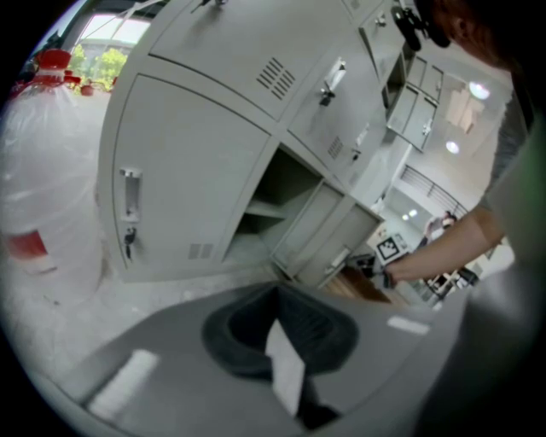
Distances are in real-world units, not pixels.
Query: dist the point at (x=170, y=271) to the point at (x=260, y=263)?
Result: about 37.3 centimetres
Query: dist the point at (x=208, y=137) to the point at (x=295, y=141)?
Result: about 20.1 centimetres
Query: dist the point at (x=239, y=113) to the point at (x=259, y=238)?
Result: about 57.2 centimetres
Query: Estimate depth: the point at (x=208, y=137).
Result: about 19.0 centimetres
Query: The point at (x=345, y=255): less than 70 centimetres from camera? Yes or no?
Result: yes
